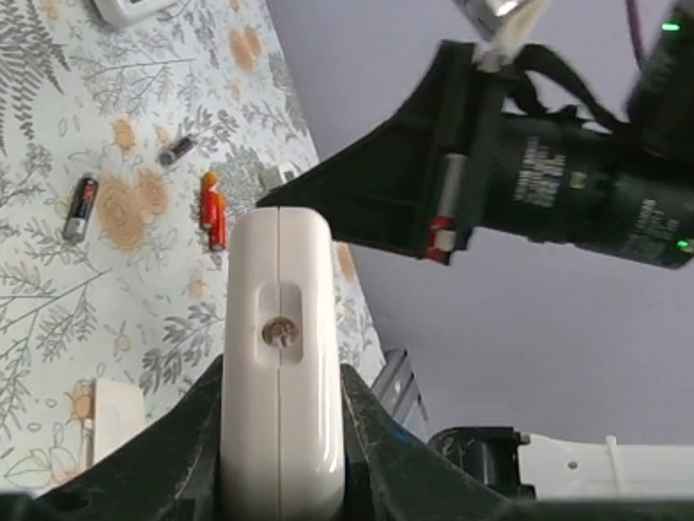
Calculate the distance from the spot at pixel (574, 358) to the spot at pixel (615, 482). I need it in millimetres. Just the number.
301
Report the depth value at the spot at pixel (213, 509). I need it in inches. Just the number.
3.6
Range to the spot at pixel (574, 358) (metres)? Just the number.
0.773
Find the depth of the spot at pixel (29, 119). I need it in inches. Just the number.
13.5
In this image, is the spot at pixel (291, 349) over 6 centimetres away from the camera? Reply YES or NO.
YES.
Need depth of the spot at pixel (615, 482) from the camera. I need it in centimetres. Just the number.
48.3
